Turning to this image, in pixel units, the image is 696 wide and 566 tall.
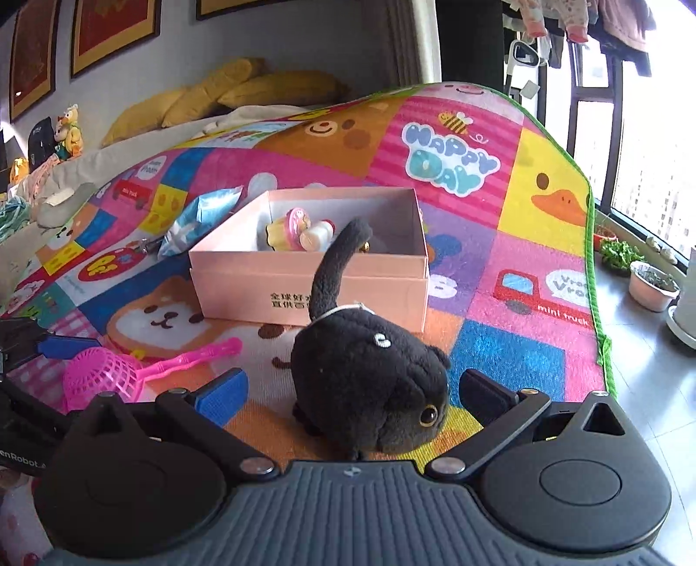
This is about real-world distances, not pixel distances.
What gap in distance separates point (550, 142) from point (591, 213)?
5.18 inches

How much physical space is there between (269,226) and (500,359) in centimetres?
28.4

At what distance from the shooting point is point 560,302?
0.974ft

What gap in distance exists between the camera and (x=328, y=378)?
0.143 meters

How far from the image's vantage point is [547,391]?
19.6 centimetres

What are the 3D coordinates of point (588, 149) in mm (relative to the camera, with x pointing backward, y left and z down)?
(-2018, -2014, -1232)

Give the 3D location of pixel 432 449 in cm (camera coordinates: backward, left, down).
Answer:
(-16.8, -4.6, 8.9)

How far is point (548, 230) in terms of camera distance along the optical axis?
386 millimetres

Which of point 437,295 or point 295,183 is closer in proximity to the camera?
point 437,295

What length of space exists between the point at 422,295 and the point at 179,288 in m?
0.262

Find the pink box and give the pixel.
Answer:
[305, 283]

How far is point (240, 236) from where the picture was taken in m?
0.339

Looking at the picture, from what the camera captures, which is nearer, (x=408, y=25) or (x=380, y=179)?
(x=380, y=179)

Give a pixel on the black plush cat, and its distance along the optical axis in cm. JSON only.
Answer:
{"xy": [370, 388], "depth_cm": 13.8}

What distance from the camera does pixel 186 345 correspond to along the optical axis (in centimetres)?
24.7

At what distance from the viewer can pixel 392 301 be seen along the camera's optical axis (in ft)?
0.796

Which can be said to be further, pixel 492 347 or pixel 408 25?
pixel 408 25

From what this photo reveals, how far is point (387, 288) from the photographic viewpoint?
9.36 inches

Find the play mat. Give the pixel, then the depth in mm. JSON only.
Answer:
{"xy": [500, 270], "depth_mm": 348}

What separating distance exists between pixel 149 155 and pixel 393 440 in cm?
132.5
